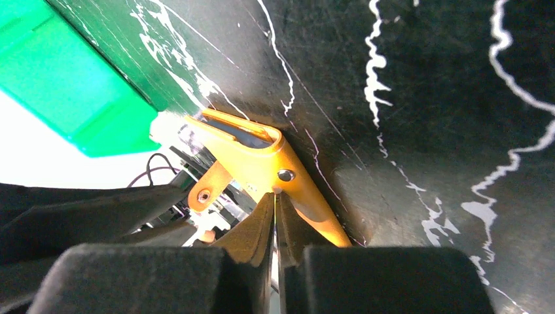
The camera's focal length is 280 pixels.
Query: Fingertips to the snap stud at (285, 175), what's the distance?
Result: 1.4 in
